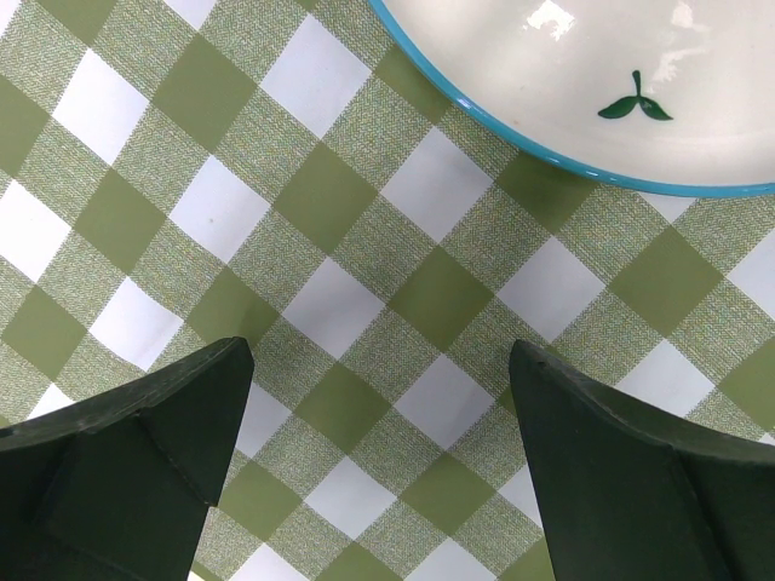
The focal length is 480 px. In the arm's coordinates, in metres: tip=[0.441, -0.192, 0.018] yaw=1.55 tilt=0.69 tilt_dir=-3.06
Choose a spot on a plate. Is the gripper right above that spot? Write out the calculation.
Plate: pixel (647, 97)
Spot straight below the gripper: (379, 342)
Offset right in the image ≈ 0.073 m
Offset up in the image ≈ 0.073 m
Image right, in the arm's axes = (cos(yaw), sin(yaw)) = (cos(1.55), sin(1.55)) = (0.021, 1.000)
Image up, in the arm's axes = (-sin(yaw), cos(yaw)) = (-1.000, 0.021)
Move = offset right × image right + offset up × image up = 0.073 × (0.021, 1.000) + 0.073 × (-1.000, 0.021) = (-0.071, 0.075) m
New position = tip + move = (0.441, -0.192) + (-0.071, 0.075) = (0.370, -0.117) m
Distance to move = √((-0.071)² + 0.075²) = 0.103 m
Lined up (within 0.02 m)? 0.103 ≥ 0.02, so no
